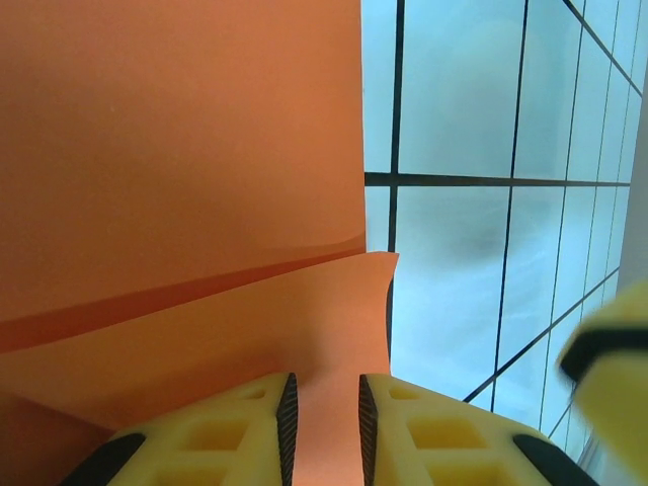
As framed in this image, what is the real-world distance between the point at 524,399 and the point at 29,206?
283 millimetres

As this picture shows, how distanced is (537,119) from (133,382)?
0.725 ft

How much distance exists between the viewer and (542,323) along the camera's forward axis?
0.26 m

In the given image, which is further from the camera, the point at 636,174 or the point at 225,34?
the point at 636,174

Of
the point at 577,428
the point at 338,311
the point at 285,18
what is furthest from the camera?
the point at 577,428

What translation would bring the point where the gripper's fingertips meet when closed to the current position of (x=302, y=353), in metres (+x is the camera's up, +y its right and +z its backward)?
(0.007, -0.006, -0.005)

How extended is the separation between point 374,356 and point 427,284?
0.04m

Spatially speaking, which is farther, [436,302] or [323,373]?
[436,302]

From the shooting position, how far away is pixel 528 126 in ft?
0.66

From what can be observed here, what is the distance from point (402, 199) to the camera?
5.00 inches

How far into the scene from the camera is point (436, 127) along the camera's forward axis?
13.6cm

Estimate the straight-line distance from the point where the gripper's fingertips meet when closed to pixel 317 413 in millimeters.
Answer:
16

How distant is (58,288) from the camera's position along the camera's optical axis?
0.06 metres

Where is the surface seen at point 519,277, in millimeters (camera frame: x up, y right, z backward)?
(-18, 109, -219)

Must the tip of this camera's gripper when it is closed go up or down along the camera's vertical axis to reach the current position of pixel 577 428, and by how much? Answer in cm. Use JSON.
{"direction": "down", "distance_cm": 15.4}

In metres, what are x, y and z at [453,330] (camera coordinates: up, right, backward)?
(-0.035, 0.054, -0.165)

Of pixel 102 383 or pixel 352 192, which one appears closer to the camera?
pixel 102 383

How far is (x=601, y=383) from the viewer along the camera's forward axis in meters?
0.08

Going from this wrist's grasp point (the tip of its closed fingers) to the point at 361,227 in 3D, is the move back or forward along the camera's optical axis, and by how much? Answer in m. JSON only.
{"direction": "forward", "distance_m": 0.018}

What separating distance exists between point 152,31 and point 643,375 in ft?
0.36

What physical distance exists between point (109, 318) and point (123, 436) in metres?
0.02

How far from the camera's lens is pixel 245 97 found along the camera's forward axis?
8.1cm

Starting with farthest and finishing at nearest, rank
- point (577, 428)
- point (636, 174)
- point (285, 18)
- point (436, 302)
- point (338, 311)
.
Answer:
point (636, 174) → point (577, 428) → point (436, 302) → point (338, 311) → point (285, 18)

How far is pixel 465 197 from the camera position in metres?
0.16

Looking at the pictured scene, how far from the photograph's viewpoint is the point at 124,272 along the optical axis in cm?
6.8

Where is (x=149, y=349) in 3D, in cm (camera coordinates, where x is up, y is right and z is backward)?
(-1.9, -3.1, -7.1)
